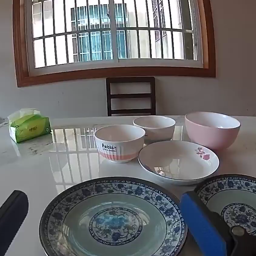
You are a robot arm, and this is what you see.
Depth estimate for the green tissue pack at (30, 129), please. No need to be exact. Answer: 52 centimeters from the camera.
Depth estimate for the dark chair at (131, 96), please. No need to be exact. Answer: 128 centimeters from the camera.
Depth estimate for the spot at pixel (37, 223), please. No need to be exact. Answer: 21 centimeters from the camera.
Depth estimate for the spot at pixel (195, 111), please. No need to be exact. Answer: 137 centimeters from the camera.
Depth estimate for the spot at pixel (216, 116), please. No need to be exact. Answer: 48 centimeters from the camera.
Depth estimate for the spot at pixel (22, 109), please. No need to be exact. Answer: 54 centimeters from the camera.
